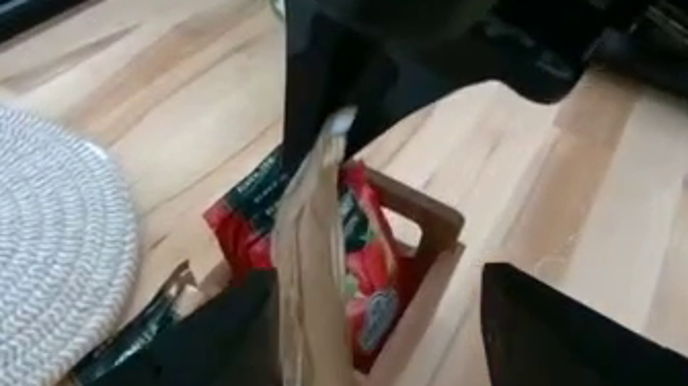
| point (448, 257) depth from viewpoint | 0.279 m |
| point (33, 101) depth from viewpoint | 0.374 m |
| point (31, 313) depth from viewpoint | 0.271 m |
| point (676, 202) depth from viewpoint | 0.403 m |
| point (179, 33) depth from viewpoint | 0.444 m |
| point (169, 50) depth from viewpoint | 0.429 m |
